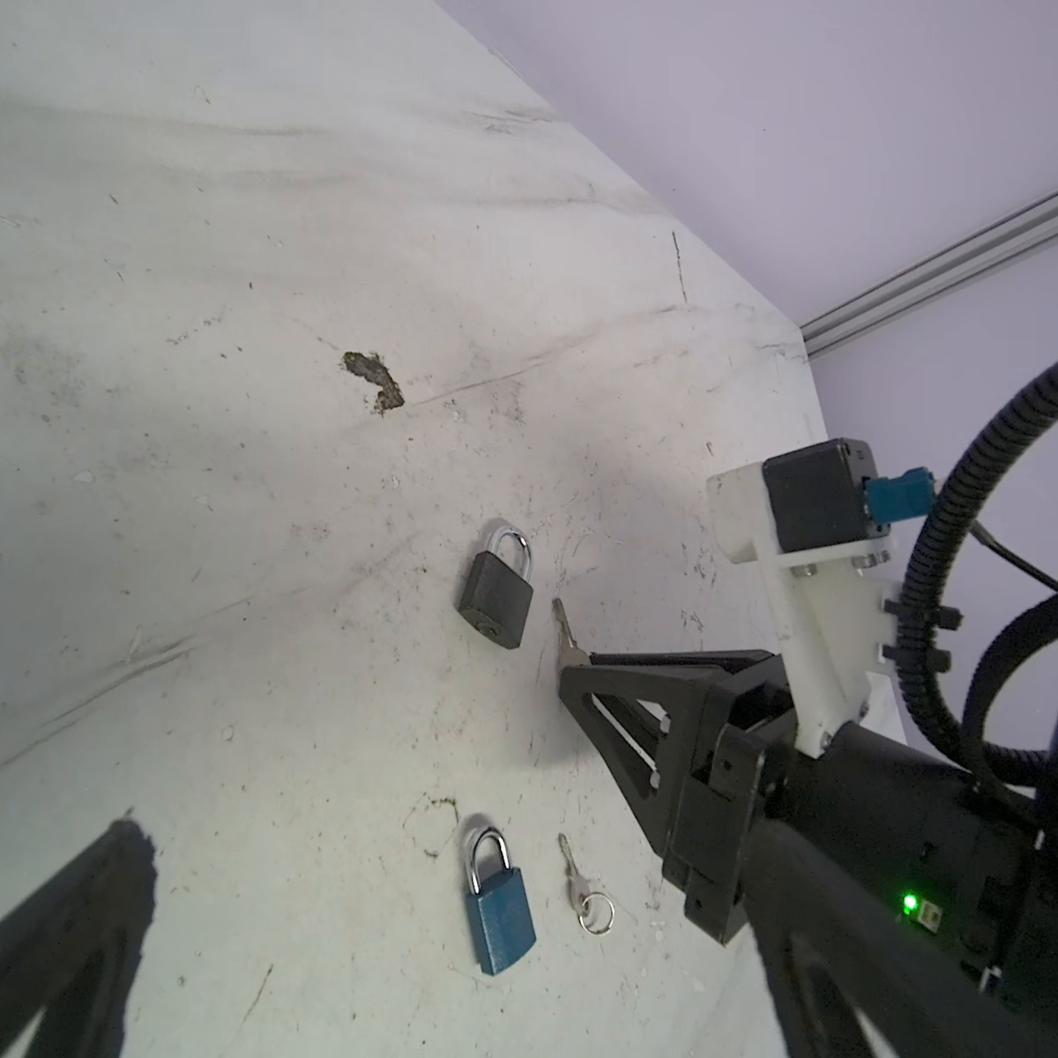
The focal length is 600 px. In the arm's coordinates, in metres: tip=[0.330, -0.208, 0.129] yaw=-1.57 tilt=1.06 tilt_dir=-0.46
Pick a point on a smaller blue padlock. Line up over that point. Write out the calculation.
Smaller blue padlock: at (503, 935)
Where the gripper would land: (210, 846)
Error right in the image ≈ 0.107 m
Error up in the image ≈ -0.030 m
Image right, in the arm's axes = (cos(yaw), sin(yaw)) = (cos(-1.57), sin(-1.57)) = (0.001, -1.000)
Image up, in the arm's axes = (-sin(yaw), cos(yaw)) = (1.000, 0.001)
Move = error right × image right + error up × image up = 0.107 × (0.001, -1.000) + (-0.030) × (1.000, 0.001) = (-0.030, -0.107) m
New position = tip + move = (0.330, -0.208) + (-0.030, -0.107) = (0.300, -0.315) m
Distance to move = √((-0.030)² + (-0.107)²) = 0.111 m
Lined up to begin with (within 0.02 m)? 0.111 ≥ 0.02, so no
